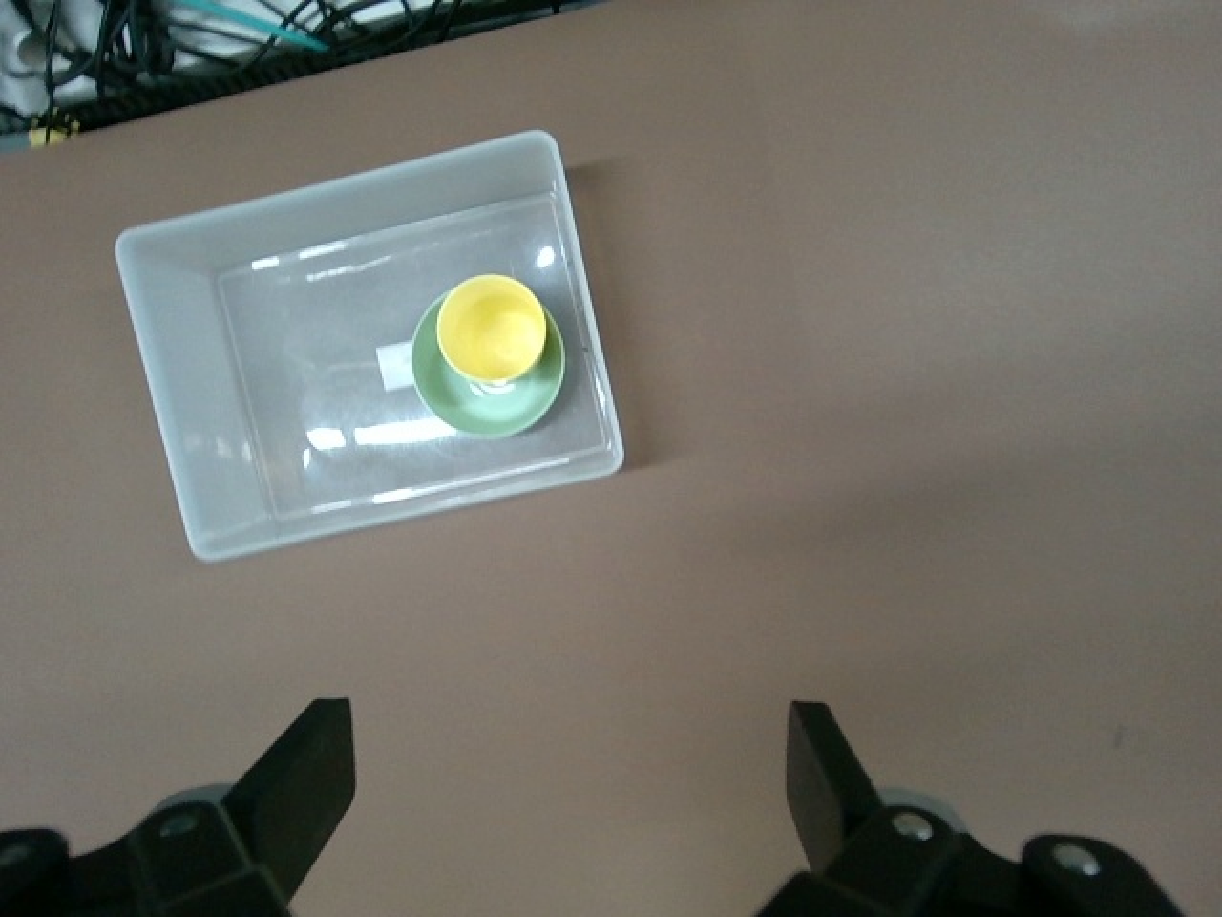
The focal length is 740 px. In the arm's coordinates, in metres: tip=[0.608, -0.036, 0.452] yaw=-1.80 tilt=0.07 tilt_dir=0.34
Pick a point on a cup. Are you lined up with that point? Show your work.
Cup: at (489, 319)
Spot straight below the gripper: (627, 526)
Gap right in the picture: about -0.096 m
Gap up in the picture: about 0.160 m
Picture right, in the arm's axes = (cos(yaw), sin(yaw)) = (cos(-1.80), sin(-1.80)) = (-0.227, -0.974)
Picture up, in the arm's axes = (-sin(yaw), cos(yaw)) = (0.974, -0.227)
Move = gap right * picture right + gap up * picture up = -0.096 * (-0.227, -0.974) + 0.160 * (0.974, -0.227) = (0.178, 0.057) m
Target = tip + move = (0.608, -0.036) + (0.178, 0.057) = (0.786, 0.021) m
Distance to move = sqrt(0.178^2 + 0.057^2) = 0.187 m
Lined up (within 0.02 m)? 0.187 >= 0.02, so no
